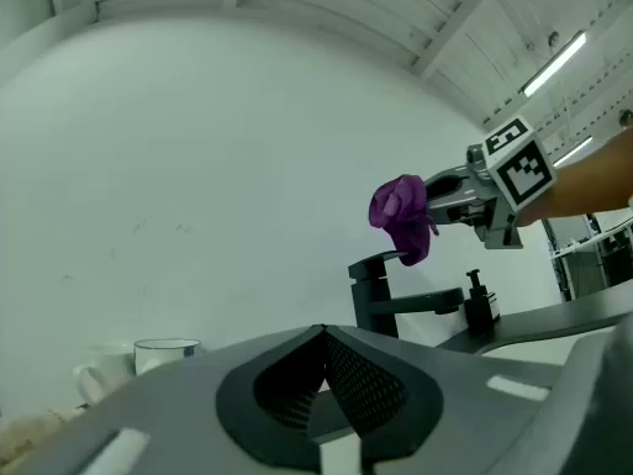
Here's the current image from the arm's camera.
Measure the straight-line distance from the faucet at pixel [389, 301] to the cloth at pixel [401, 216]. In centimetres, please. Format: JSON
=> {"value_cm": 11}
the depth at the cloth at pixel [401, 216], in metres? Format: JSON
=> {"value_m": 0.22}
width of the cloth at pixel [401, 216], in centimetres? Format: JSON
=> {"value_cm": 7}
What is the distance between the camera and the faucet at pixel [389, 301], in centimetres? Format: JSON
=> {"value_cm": 21}
